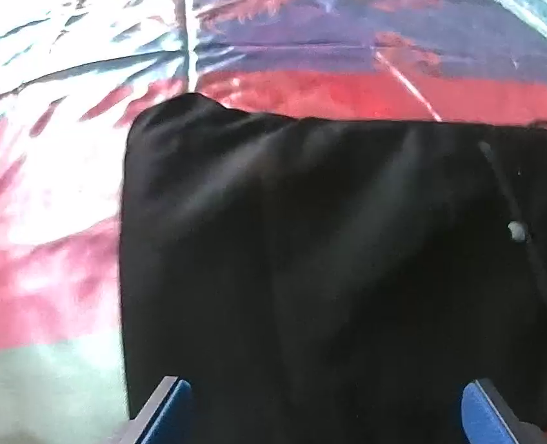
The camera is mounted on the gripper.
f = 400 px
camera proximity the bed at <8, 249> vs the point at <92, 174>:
The bed at <8, 249>.
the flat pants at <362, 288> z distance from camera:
19.2 centimeters.
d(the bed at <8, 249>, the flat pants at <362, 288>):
23.4 centimeters.
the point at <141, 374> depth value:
17.6 centimeters.
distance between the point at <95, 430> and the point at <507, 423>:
17.7 centimeters.
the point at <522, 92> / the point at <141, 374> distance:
50.8 centimeters.
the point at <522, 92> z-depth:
41.8 centimeters.
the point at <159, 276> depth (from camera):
20.5 centimeters.
